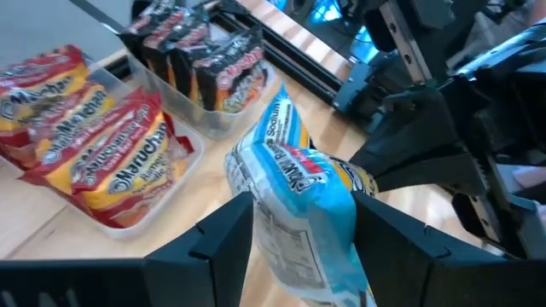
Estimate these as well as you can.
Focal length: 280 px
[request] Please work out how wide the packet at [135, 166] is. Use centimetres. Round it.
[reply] 11 cm
